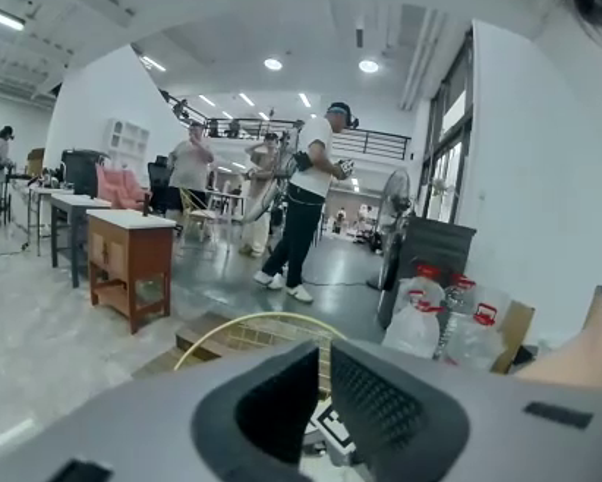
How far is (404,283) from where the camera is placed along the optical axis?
132.0cm

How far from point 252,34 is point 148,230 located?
6.532 m

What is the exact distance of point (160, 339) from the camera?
1.353 m

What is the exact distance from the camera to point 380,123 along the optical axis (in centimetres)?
637.6

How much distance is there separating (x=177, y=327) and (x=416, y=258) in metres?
1.807

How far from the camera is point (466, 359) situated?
83.7cm

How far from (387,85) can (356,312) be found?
715.7cm

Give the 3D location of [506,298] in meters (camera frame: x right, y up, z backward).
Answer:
(1.252, -0.369, -1.017)

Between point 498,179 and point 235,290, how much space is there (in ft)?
8.048

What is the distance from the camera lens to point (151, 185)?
2.964m

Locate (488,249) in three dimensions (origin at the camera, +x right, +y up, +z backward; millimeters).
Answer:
(1508, -83, -1430)

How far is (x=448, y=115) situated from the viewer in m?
3.689

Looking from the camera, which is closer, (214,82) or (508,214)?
(508,214)

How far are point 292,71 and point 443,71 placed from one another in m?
4.357

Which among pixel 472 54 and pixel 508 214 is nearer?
pixel 508 214

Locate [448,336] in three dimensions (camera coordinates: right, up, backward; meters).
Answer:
(0.814, -0.544, -1.027)

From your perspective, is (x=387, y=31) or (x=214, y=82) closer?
(x=387, y=31)

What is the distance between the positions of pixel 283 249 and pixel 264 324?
2.216 ft

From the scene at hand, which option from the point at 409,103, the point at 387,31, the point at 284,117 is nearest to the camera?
the point at 387,31

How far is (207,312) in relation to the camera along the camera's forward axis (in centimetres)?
150.7

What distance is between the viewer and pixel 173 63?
17.575ft

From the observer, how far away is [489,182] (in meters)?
1.528

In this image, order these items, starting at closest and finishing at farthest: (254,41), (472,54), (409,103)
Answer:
(472,54) < (254,41) < (409,103)
